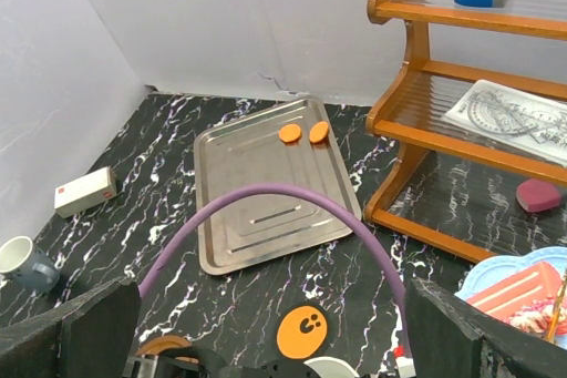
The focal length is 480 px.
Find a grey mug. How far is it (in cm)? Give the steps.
Location: (23, 264)
Endpoints: (3, 244), (47, 289)
Size in the image = √((47 − 3)² + (289 − 244)²) = 63 px
Real size ≈ 9.9 cm
Depth = focal length × real size ÷ size in the image = 480 × 9.9 ÷ 63 = 75.4 cm
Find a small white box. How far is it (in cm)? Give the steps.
Location: (88, 192)
Endpoints: (54, 206), (115, 179)
Size in the image = √((115 − 54)² + (206 − 179)²) = 67 px
Real size ≈ 12.3 cm
Depth = focal length × real size ÷ size in the image = 480 × 12.3 ÷ 67 = 88.1 cm
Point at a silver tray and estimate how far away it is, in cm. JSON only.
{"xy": [270, 225], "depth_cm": 76.4}
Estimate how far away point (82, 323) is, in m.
0.110
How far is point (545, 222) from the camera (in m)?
0.634
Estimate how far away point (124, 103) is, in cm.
109.7
